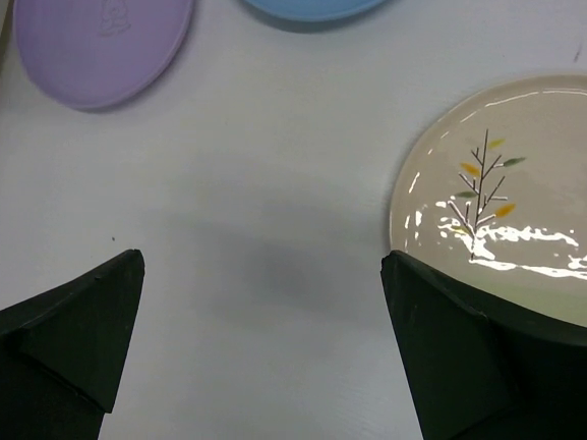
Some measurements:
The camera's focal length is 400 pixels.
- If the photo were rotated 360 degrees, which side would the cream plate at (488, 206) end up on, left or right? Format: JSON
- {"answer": "right"}
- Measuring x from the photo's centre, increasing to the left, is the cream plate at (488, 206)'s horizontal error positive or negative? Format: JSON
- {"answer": "negative"}
